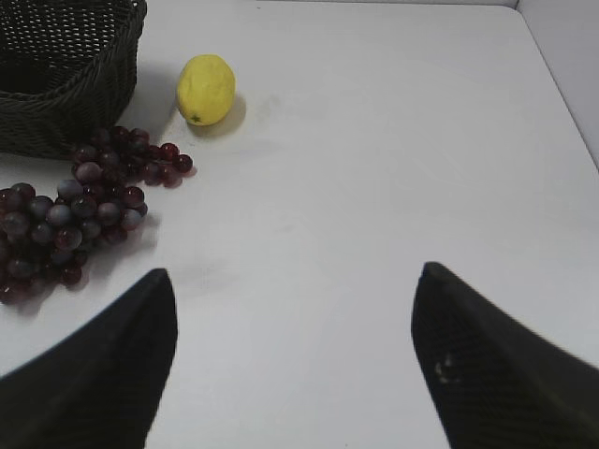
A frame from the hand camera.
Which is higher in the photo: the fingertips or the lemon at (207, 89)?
The lemon at (207, 89) is higher in the photo.
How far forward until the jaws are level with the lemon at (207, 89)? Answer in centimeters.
37.9 centimeters ahead.
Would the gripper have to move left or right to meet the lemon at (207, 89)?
For the lemon at (207, 89), it's left.
